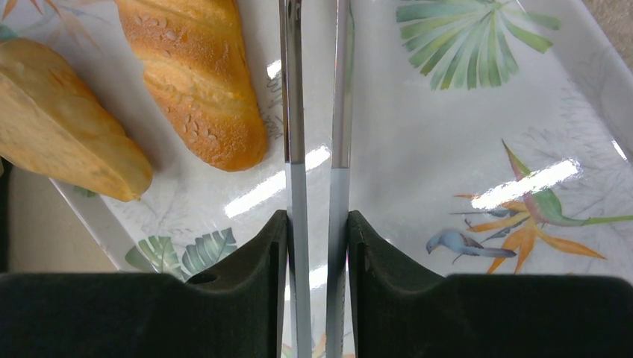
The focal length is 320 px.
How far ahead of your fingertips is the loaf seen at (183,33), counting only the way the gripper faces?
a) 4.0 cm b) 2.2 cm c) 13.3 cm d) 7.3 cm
d
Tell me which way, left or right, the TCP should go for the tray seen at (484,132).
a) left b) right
b
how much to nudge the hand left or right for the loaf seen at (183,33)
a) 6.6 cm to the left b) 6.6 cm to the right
a
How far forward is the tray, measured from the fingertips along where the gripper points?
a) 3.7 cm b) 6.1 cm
a
